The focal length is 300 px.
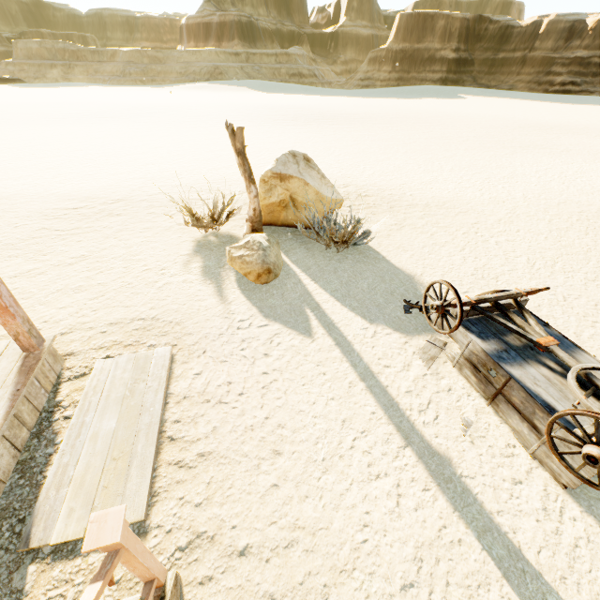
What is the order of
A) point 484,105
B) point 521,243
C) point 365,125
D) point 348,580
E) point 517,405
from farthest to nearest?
point 484,105
point 365,125
point 521,243
point 517,405
point 348,580

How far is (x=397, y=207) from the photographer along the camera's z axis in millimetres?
8938

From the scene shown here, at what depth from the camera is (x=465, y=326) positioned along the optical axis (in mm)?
3945

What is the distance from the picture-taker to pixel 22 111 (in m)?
29.2

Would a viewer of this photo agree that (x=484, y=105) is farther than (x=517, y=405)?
Yes

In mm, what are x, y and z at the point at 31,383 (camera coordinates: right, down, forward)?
(-3006, 939, 3357)

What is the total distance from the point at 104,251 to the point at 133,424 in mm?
4701

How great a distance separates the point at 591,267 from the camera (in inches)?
245

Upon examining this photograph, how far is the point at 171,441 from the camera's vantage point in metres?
3.17

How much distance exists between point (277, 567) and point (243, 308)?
336 centimetres

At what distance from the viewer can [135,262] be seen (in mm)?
6141

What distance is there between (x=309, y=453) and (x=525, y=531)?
1.95 m

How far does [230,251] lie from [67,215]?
5.74 m

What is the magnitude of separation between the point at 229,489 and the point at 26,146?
820 inches

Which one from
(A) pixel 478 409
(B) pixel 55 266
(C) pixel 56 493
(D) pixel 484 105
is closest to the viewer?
(C) pixel 56 493

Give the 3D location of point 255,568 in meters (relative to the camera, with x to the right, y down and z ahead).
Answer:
(-0.35, 2.12, 2.36)

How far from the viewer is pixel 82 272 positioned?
5.83 metres

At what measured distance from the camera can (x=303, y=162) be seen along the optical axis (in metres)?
7.07

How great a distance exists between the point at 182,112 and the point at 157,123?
889 centimetres

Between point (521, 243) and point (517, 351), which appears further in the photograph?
point (521, 243)

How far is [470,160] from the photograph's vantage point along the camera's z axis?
14.1m

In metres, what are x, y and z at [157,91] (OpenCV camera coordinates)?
(-29.90, -43.63, 62.75)

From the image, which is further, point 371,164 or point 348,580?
point 371,164
